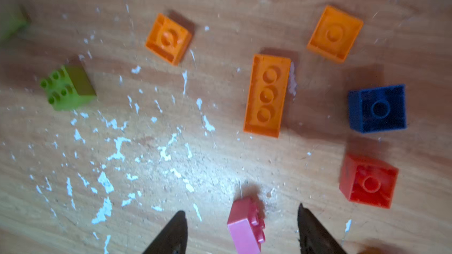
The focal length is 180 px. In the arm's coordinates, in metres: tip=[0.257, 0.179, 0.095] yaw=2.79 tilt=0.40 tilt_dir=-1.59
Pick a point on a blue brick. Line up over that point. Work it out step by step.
Blue brick: pixel (377, 108)
Where the gripper would land: (255, 164)
Gap right in the picture ≈ 0.098 m
Gap up in the picture ≈ 0.054 m
Picture right, in the arm's axes = (cos(yaw), sin(yaw)) = (cos(2.79), sin(2.79)) = (-0.939, 0.344)
Picture up, in the arm's axes = (-sin(yaw), cos(yaw)) = (-0.344, -0.939)
Move = gap right × picture right + gap up × picture up = 0.098 × (-0.939, 0.344) + 0.054 × (-0.344, -0.939) = (-0.111, -0.017) m
Target = tip + move = (0.257, 0.179) + (-0.111, -0.017) = (0.146, 0.162) m
Length of the move = √((-0.111)² + (-0.017)²) = 0.112 m
Already lined up (within 0.02 m)? 0.112 ≥ 0.02, so no
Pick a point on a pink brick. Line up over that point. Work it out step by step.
Pink brick: pixel (245, 228)
Where the gripper would land: (255, 164)
Gap right in the picture ≈ -0.005 m
Gap up in the picture ≈ -0.041 m
Picture right, in the arm's axes = (cos(yaw), sin(yaw)) = (cos(2.79), sin(2.79)) = (-0.939, 0.344)
Picture up, in the arm's axes = (-sin(yaw), cos(yaw)) = (-0.344, -0.939)
Move = gap right × picture right + gap up × picture up = -0.005 × (-0.939, 0.344) + (-0.041) × (-0.344, -0.939) = (0.019, 0.037) m
Target = tip + move = (0.257, 0.179) + (0.019, 0.037) = (0.276, 0.216) m
Length of the move = √(0.019² + 0.037²) = 0.042 m
Already lined up (within 0.02 m)? 0.042 ≥ 0.02, so no
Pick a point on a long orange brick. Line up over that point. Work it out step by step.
Long orange brick: pixel (266, 96)
Where the gripper would land: (255, 164)
Gap right in the picture ≈ 0.011 m
Gap up in the picture ≈ 0.064 m
Picture right, in the arm's axes = (cos(yaw), sin(yaw)) = (cos(2.79), sin(2.79)) = (-0.939, 0.344)
Picture up, in the arm's axes = (-sin(yaw), cos(yaw)) = (-0.344, -0.939)
Move = gap right × picture right + gap up × picture up = 0.011 × (-0.939, 0.344) + 0.064 × (-0.344, -0.939) = (-0.032, -0.056) m
Target = tip + move = (0.257, 0.179) + (-0.032, -0.056) = (0.225, 0.123) m
Length of the move = √((-0.032)² + (-0.056)²) = 0.064 m
Already lined up (within 0.02 m)? 0.064 ≥ 0.02, so no
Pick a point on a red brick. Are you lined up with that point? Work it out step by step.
Red brick: pixel (369, 181)
Where the gripper would land: (255, 164)
Gap right in the picture ≈ 0.097 m
Gap up in the picture ≈ -0.003 m
Picture right, in the arm's axes = (cos(yaw), sin(yaw)) = (cos(2.79), sin(2.79)) = (-0.939, 0.344)
Picture up, in the arm's axes = (-sin(yaw), cos(yaw)) = (-0.344, -0.939)
Move = gap right × picture right + gap up × picture up = 0.097 × (-0.939, 0.344) + (-0.003) × (-0.344, -0.939) = (-0.090, 0.036) m
Target = tip + move = (0.257, 0.179) + (-0.090, 0.036) = (0.167, 0.215) m
Length of the move = √((-0.090)² + 0.036²) = 0.097 m
Lined up (within 0.02 m)? 0.097 ≥ 0.02, so no
